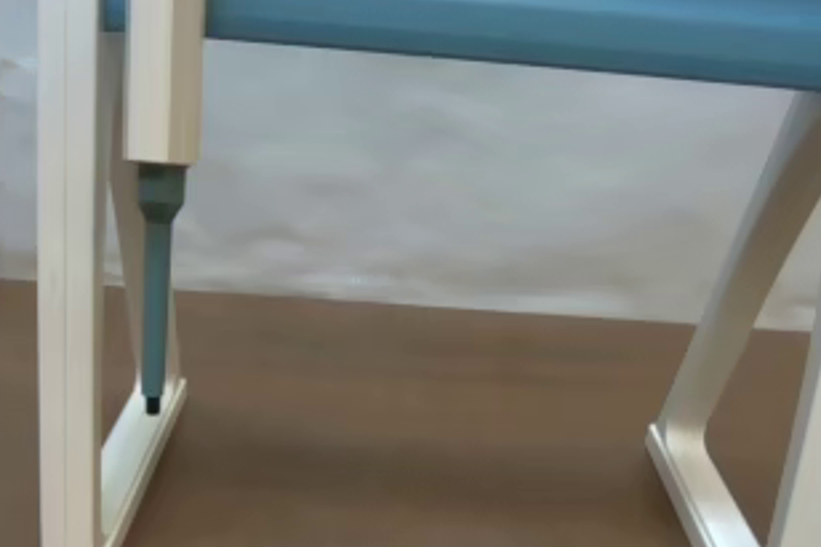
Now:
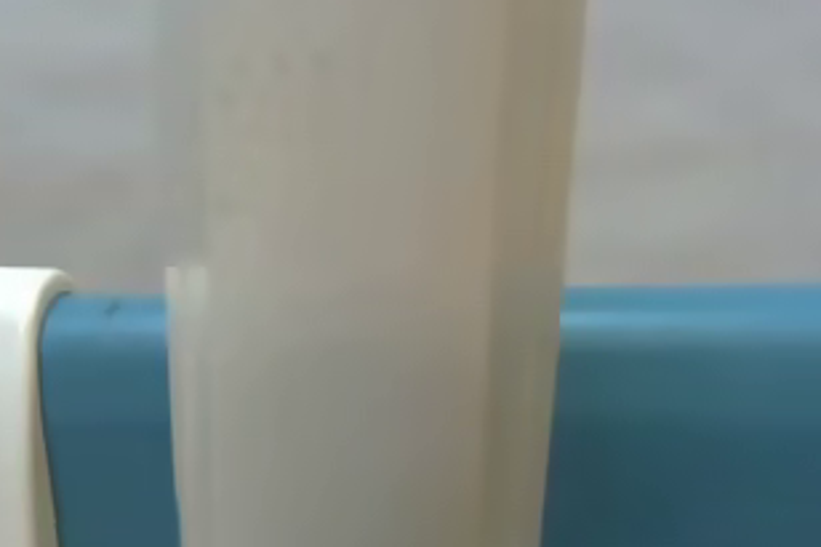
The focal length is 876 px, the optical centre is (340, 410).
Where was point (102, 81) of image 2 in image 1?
out of view
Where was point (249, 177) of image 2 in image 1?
out of view
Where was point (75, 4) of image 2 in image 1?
out of view
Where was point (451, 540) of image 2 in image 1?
out of view
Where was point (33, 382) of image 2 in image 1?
out of view
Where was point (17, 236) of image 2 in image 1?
out of view
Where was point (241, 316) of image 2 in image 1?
out of view
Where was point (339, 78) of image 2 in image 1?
out of view
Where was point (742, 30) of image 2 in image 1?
out of view
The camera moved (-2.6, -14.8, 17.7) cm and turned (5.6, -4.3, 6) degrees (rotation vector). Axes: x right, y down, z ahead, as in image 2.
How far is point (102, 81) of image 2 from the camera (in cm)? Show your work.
Same point in image 1: out of view, so can't triangulate
Depth ≈ 36.8 cm
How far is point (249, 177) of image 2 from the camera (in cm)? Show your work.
Same point in image 1: out of view, so can't triangulate
Depth ≈ 5.4 cm
